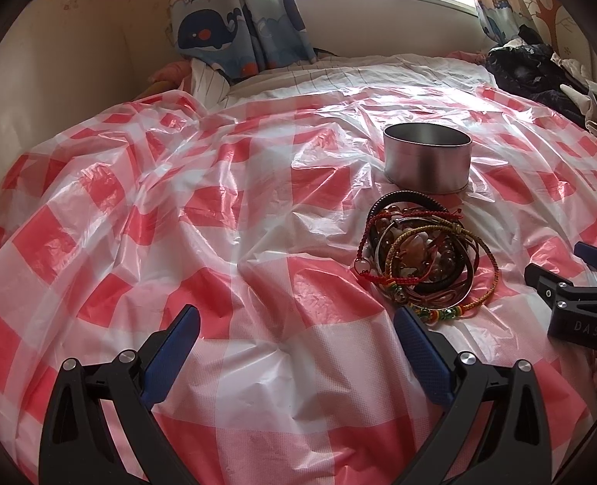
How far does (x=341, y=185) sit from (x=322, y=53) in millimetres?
1021

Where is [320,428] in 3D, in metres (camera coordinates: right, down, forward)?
(0.011, 0.087, 0.086)

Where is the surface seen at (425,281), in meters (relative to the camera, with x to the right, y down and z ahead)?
(0.077, 0.024, 0.129)

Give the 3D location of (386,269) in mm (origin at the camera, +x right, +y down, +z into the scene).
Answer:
(49, 15, 127)

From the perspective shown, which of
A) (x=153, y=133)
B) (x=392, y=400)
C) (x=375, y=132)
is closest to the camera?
(x=392, y=400)

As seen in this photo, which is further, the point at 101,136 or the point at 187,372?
the point at 101,136

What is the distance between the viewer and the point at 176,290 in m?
0.16

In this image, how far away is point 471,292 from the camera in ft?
0.39

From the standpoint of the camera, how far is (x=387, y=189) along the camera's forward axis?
8.28 inches

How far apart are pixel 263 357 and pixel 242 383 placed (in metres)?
0.02

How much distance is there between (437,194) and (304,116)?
0.24 meters

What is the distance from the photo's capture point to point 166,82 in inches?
22.90

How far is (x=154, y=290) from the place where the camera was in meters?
0.16

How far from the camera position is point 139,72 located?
74.8 cm

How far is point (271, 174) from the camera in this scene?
22.6 centimetres

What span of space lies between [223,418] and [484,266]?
0.20m

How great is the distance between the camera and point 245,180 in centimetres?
24.3

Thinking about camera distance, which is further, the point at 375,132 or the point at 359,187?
the point at 375,132

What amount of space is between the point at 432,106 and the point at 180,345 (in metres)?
0.54

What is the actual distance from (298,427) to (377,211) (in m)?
0.15

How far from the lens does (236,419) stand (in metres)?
0.09

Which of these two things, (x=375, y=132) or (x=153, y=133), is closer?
(x=375, y=132)

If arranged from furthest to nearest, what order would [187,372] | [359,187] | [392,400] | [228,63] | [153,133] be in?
[228,63]
[153,133]
[359,187]
[187,372]
[392,400]
